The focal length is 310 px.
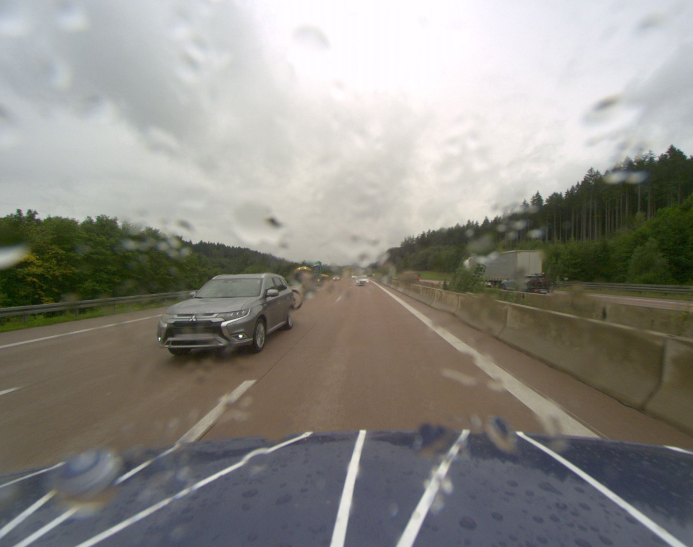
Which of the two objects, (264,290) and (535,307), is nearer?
(264,290)

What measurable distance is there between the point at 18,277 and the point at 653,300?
6621cm

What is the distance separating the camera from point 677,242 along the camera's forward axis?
127ft

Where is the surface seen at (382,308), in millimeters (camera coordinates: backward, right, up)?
(-14182, 1739, -1666)

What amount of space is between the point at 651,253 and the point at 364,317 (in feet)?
158

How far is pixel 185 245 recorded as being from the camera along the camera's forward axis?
6919 centimetres

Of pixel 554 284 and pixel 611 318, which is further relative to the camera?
pixel 554 284

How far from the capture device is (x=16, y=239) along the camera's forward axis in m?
37.1

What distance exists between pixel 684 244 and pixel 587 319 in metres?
49.1

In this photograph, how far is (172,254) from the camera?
6350 cm

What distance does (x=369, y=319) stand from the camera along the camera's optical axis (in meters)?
11.0

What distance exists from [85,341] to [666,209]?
65.9 m

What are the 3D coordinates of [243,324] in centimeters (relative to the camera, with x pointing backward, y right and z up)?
(-596, -193, -98)

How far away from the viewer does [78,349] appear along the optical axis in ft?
26.7

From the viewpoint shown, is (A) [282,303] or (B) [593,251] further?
(B) [593,251]

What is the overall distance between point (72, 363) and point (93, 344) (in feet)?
7.52

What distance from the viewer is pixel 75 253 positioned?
143 feet

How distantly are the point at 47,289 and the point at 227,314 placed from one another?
2198 inches

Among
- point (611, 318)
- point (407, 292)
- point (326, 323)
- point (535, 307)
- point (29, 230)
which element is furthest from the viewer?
point (29, 230)

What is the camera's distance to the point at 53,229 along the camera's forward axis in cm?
4393

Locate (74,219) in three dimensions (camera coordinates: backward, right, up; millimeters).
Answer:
(-44067, -36821, 7239)

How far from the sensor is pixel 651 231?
41125 mm

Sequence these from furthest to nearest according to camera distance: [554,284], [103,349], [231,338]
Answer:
[554,284]
[103,349]
[231,338]
